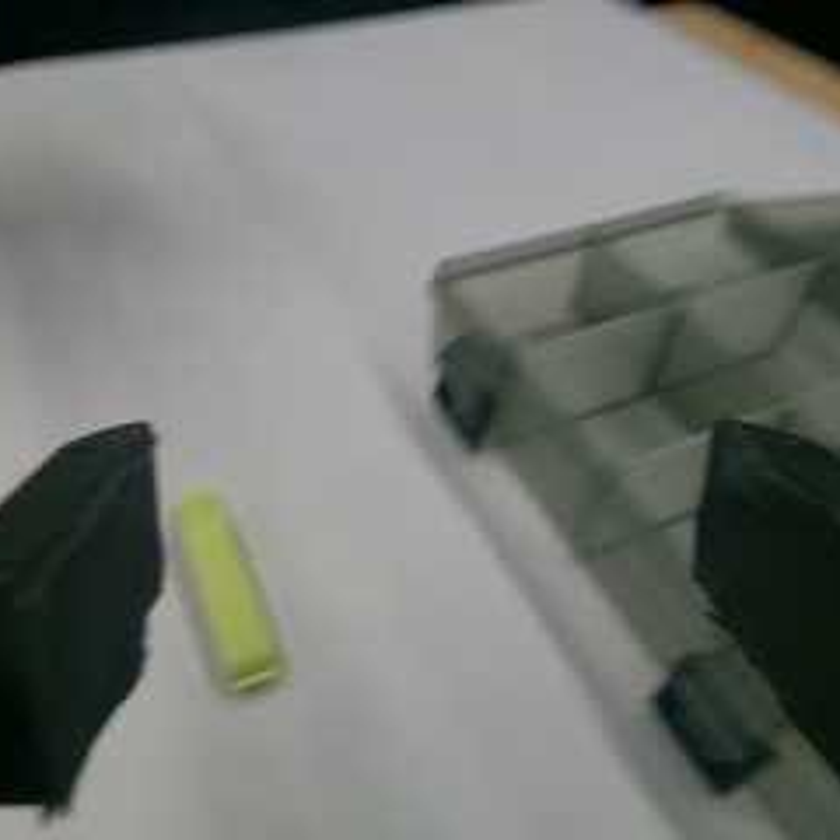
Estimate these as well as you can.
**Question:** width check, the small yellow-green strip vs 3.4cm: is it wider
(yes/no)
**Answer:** No

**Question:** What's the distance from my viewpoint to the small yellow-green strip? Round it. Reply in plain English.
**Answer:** The camera is separated from the small yellow-green strip by 20cm.

